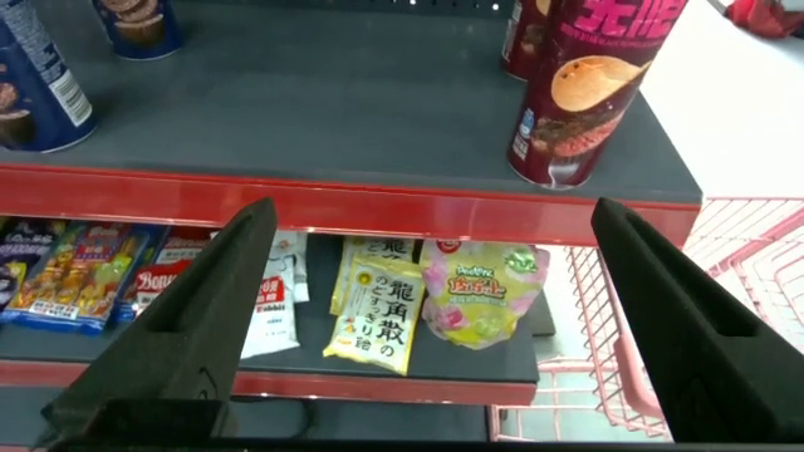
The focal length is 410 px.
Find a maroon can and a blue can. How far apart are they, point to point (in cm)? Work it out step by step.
Maroon can: at (584, 87), depth ≈ 24.1 cm
Blue can: at (30, 75), depth ≈ 26.6 cm
Difference across the image ≈ 34.9 cm
Depth difference = 26.6 - 24.1 = 2.5 cm
Distance = √(difference across the image² + depth difference²) = √(34.9² + 2.5²) = 35.0 cm
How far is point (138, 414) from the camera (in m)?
0.061
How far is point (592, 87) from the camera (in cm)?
24.0
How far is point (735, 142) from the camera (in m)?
1.992
